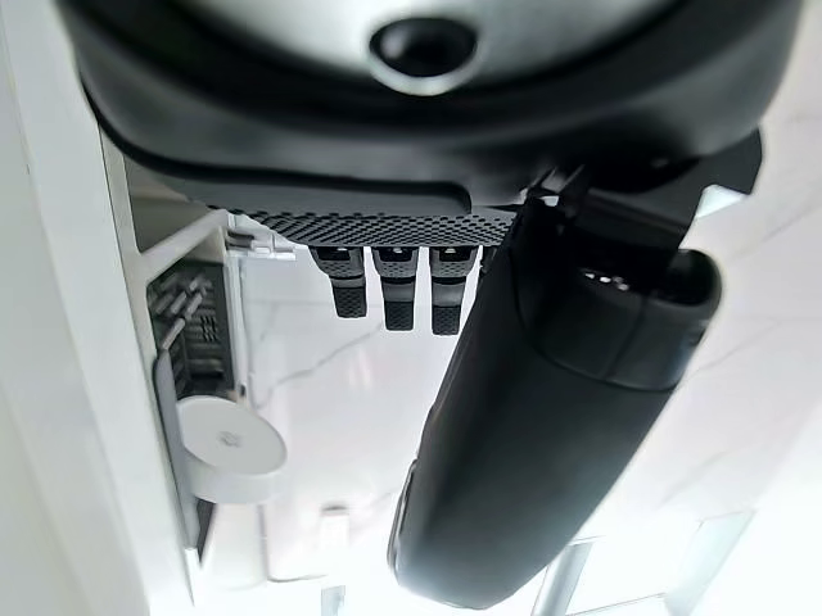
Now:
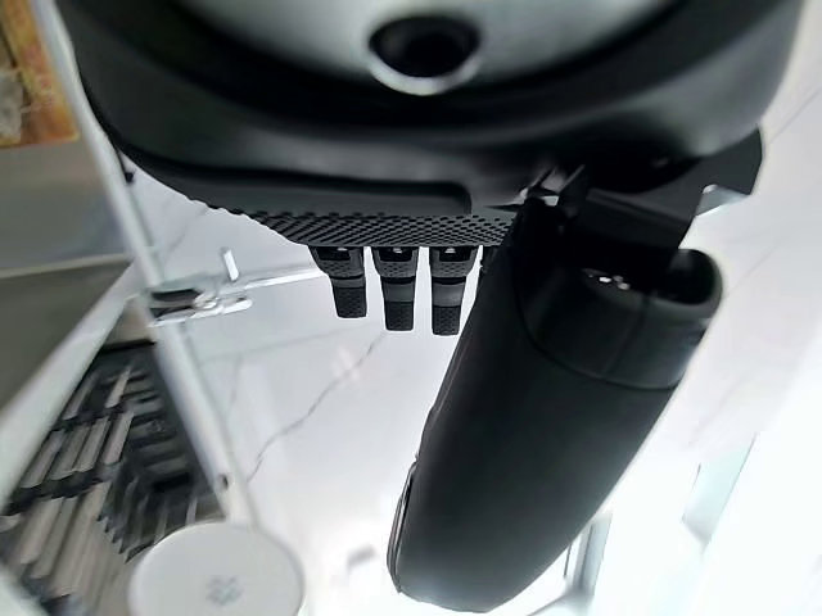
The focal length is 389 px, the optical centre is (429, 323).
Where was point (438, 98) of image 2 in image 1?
on the gripper
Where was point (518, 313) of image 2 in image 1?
on the gripper
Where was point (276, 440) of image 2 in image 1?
[286, 382]
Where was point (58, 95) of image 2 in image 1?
hidden
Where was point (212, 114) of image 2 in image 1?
on the gripper
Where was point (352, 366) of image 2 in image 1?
[361, 336]
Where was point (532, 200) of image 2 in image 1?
on the gripper
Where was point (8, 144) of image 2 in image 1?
hidden
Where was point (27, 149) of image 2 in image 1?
hidden
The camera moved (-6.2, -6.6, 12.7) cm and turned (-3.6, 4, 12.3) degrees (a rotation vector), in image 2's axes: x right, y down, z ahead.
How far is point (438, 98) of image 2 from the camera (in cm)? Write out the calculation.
Match in image 1: it moves with the camera, so can't triangulate
Depth by eye ≈ 5.3 cm
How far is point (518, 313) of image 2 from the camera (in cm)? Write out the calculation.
Match in image 1: it moves with the camera, so can't triangulate
Depth by eye ≈ 6.4 cm
